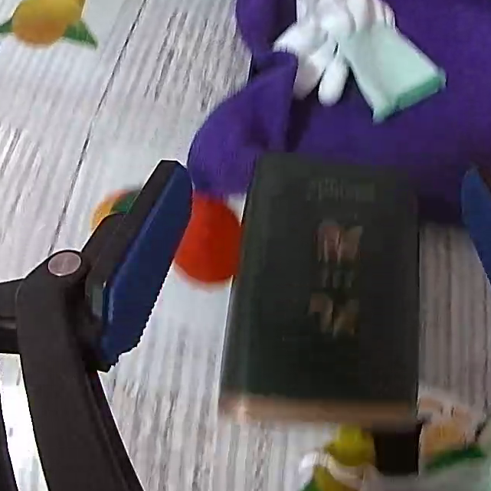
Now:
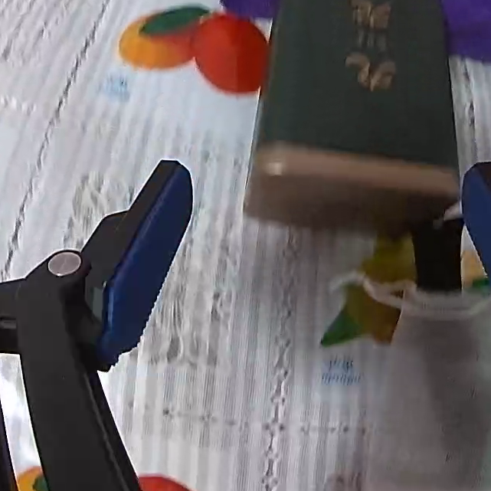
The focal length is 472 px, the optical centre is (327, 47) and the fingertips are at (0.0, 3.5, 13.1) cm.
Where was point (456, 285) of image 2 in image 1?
[414, 469]
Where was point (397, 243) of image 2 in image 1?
[360, 433]
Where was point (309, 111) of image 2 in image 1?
[269, 362]
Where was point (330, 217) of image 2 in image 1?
[296, 421]
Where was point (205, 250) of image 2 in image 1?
[185, 429]
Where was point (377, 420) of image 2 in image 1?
out of view
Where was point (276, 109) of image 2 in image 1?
[240, 353]
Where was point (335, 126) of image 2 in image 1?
[296, 376]
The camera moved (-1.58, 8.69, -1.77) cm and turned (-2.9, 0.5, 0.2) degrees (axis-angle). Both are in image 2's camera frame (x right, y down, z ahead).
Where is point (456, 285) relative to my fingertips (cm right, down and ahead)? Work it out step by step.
In image 1: (414, 469)
Lens distortion: too large to triangulate
Estimated depth ≈ 17.9 cm
Right of the camera ≈ 5.6 cm
Down from the camera ≈ 10.2 cm
Offset = (right, down, depth) - fingertips = (5.6, 10.2, 17.9) - (0.0, 3.5, 13.1) = (5.6, 6.7, 4.8) cm
Between the fingers? no
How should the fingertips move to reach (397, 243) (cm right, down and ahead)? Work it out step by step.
In image 1: (360, 433)
Lens distortion: too large to triangulate
Estimated depth ≈ 20.9 cm
Right of the camera ≈ 3.3 cm
Down from the camera ≈ 9.3 cm
Offset = (right, down, depth) - fingertips = (3.3, 9.3, 20.9) - (0.0, 3.5, 13.1) = (3.3, 5.8, 7.8) cm
Between the fingers? no
